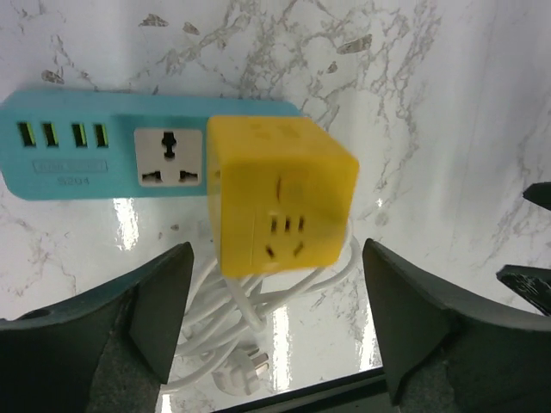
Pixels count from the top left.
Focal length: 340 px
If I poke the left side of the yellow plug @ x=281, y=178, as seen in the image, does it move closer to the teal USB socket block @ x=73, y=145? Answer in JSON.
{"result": "no"}
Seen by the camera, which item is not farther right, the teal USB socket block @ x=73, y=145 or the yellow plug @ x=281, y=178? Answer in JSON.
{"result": "the teal USB socket block"}
